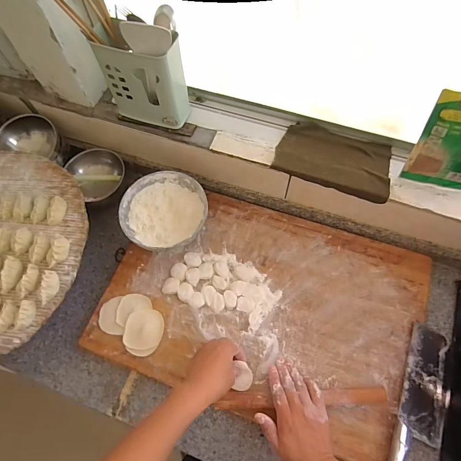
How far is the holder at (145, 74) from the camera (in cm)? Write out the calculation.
Endpoints: (139, 22), (140, 121)
Physical span ≈ 18.2 cm
Apparent span = sqrt((140 - 139)^2 + (121 - 22)^2) = 99 px
Focal length ≈ 320 px
Depth = focal length * physical span / apparent span = 320 * 18.2 / 99 = 58.8 cm
